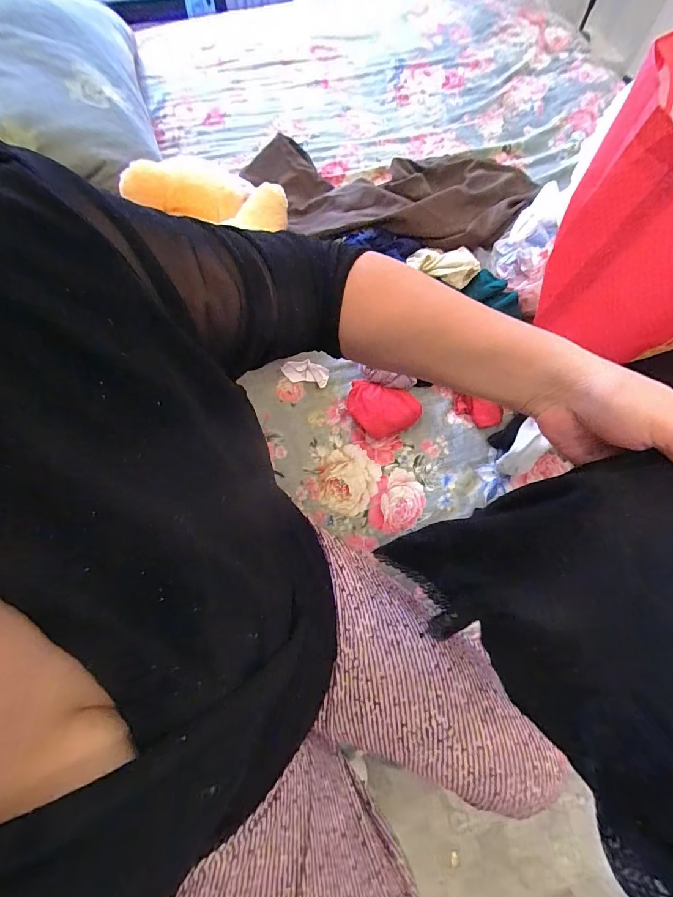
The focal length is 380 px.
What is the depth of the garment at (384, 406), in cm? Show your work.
Opposite edges: (346, 408), (422, 408)
True size ≈ 11.6 cm
Apparent size = 422 - 346 = 76 px
Depth = focal length × true size / apparent size = 380 × 11.6 / 76 = 58.0 cm
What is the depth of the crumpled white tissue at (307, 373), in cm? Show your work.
Opposite edges: (280, 367), (329, 377)
True size ≈ 8.1 cm
Apparent size = √((329 - 280)² + (377 - 367)²) = 50 px
Depth = focal length × true size / apparent size = 380 × 8.1 / 50 = 61.6 cm
